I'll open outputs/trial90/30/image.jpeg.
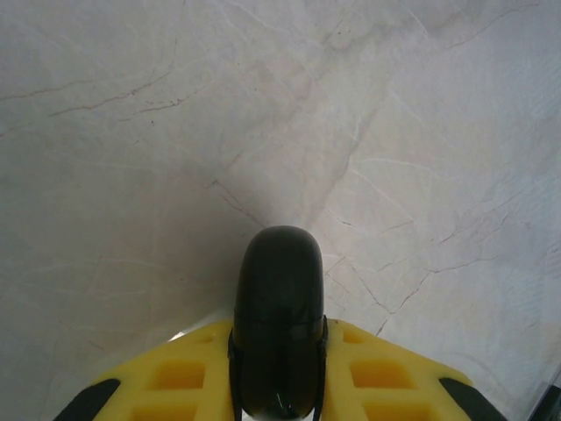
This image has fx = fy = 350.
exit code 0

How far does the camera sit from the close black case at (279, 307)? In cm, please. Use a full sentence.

From the lens, the close black case at (279, 307) is about 7.0cm away.

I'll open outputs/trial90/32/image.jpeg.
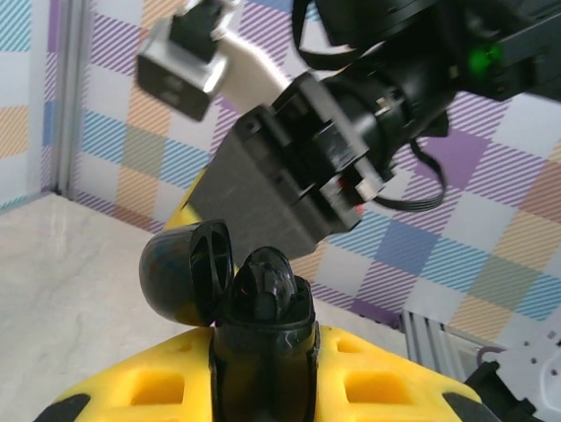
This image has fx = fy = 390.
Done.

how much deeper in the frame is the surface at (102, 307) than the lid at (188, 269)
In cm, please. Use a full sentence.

From the viewpoint, the surface at (102, 307) is farther than the lid at (188, 269) by approximately 44.5cm.

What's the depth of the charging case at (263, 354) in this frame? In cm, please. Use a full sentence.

Seen from the camera, the charging case at (263, 354) lies at a depth of 6.8cm.

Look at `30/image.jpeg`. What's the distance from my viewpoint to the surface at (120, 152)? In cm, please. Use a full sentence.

In camera coordinates, the surface at (120, 152) has a depth of 8.3cm.

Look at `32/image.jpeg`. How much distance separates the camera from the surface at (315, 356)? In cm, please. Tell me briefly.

The camera is separated from the surface at (315, 356) by 7.3cm.

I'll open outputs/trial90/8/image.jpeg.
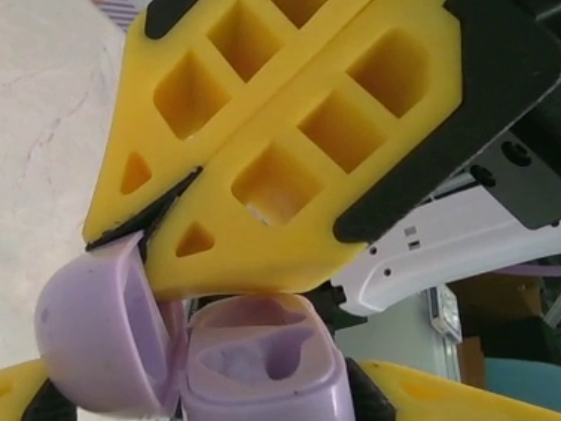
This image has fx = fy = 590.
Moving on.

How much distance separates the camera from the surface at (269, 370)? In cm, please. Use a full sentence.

Looking through the camera, the surface at (269, 370) is about 8.0cm away.

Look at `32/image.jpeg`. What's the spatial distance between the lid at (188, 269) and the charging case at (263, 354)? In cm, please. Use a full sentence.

As the crow flies, the lid at (188, 269) to the charging case at (263, 354) is 2.0cm.

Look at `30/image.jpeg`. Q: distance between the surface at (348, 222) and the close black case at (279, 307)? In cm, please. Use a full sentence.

The distance of the surface at (348, 222) from the close black case at (279, 307) is about 7.4cm.

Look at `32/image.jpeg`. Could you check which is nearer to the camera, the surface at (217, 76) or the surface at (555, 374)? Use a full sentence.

Measured from the camera, the closer of the surface at (217, 76) and the surface at (555, 374) is the surface at (217, 76).

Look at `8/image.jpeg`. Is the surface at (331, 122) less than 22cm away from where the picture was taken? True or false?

True.

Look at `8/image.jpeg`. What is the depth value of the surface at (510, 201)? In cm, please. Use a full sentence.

The range from the camera to the surface at (510, 201) is 14.0cm.

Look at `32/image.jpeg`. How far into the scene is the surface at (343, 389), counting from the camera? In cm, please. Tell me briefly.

From the lens, the surface at (343, 389) is about 6.3cm away.

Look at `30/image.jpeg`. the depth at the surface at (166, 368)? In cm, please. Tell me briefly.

The camera is separated from the surface at (166, 368) by 6.7cm.

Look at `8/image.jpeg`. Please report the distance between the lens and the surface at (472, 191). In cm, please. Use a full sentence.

Looking through the camera, the surface at (472, 191) is about 41.1cm away.

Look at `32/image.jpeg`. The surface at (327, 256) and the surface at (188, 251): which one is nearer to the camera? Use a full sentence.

In the depth comparison of the surface at (327, 256) and the surface at (188, 251), the closer one is the surface at (188, 251).

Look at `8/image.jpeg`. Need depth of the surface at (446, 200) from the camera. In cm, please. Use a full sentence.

Looking through the camera, the surface at (446, 200) is about 41.7cm away.

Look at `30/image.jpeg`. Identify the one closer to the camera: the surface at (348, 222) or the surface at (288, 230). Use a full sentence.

Of the surface at (348, 222) and the surface at (288, 230), nearest the camera position is the surface at (288, 230).

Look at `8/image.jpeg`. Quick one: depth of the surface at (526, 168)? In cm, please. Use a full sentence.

The z-distance from the camera to the surface at (526, 168) is 12.8cm.

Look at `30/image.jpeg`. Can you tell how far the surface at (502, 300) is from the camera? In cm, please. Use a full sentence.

Relative to the camera, the surface at (502, 300) sits at a depth of 25.6cm.

